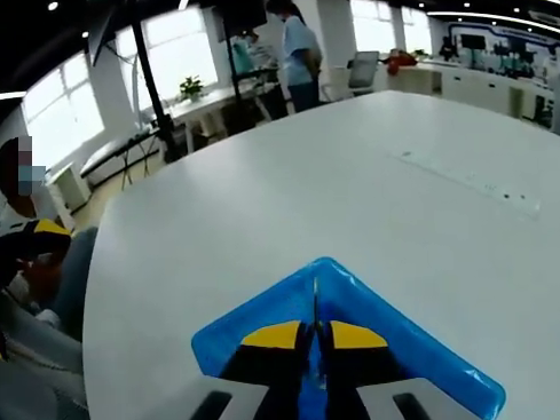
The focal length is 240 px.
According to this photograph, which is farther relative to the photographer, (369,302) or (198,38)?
(198,38)

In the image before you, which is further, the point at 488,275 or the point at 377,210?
the point at 377,210

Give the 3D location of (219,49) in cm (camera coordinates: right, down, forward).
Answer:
(-119.3, -285.4, 358.6)

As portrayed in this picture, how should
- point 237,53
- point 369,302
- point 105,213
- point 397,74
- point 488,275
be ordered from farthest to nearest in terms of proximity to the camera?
point 397,74, point 237,53, point 105,213, point 488,275, point 369,302

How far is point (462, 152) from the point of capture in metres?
0.356

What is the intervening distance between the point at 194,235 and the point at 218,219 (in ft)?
0.143

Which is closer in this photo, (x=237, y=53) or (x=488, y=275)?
(x=488, y=275)

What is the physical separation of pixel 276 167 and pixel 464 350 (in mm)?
405

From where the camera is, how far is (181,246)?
1.042 feet

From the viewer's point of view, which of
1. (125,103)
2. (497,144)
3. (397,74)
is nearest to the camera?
(497,144)

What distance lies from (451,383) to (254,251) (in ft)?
0.776

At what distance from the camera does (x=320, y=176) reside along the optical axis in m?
0.387

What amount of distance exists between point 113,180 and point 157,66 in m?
2.065

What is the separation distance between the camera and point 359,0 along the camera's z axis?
3484mm

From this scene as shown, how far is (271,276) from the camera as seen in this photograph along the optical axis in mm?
243

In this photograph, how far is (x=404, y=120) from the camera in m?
0.545

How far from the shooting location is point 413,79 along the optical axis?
2.227 meters

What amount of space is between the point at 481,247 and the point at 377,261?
123mm

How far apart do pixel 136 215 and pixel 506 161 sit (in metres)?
0.733

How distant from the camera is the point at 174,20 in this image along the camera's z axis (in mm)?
2938

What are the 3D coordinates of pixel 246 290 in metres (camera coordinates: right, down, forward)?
(-0.035, 0.081, 0.235)

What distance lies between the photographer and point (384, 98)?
774 mm

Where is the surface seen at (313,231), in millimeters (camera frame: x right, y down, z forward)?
(39, 26, 283)
